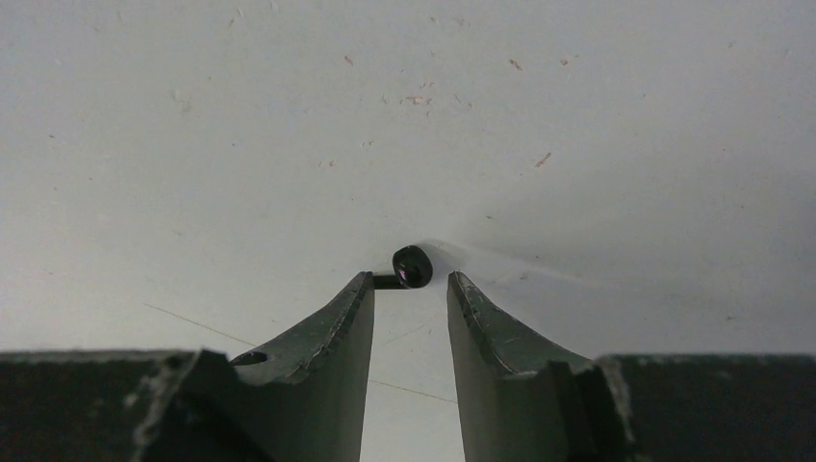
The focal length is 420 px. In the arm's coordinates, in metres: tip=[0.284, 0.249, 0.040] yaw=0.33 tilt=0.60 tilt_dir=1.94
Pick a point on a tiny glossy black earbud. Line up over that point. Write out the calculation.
Tiny glossy black earbud: pixel (412, 274)
Going straight down, the gripper lands at: (411, 259)
Gap right in the picture ≈ 0.000 m
Gap up in the picture ≈ -0.006 m
Picture right, in the arm's axes = (cos(yaw), sin(yaw)) = (cos(0.33), sin(0.33)) = (0.946, 0.324)
Picture up, in the arm's axes = (-sin(yaw), cos(yaw)) = (-0.324, 0.946)
Move = gap right · picture right + gap up · picture up = 0.000 · (0.946, 0.324) + (-0.006) · (-0.324, 0.946) = (0.002, -0.006) m
New position = tip + move = (0.284, 0.249) + (0.002, -0.006) = (0.286, 0.243) m
Distance to move = √(0.002² + (-0.006)²) = 0.006 m
Lined up before moving (within 0.02 m)? 0.006 < 0.02, so yes
